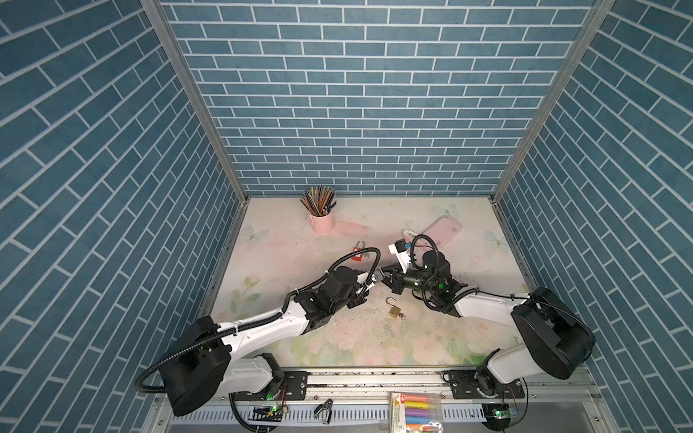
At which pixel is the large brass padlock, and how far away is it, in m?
(394, 311), 0.882 m
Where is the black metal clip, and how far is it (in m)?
(327, 405), 0.708 m
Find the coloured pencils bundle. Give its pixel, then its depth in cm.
(319, 200), 105.4 cm
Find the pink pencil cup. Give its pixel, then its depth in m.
(324, 225), 1.067 m
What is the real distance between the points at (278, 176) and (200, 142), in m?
0.324
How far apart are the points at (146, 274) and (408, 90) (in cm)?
94.6
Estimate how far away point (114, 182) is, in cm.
60.8
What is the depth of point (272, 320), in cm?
51.7
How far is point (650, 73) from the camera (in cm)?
60.8
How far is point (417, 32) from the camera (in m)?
0.766
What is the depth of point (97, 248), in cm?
56.6
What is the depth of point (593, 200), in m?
0.756
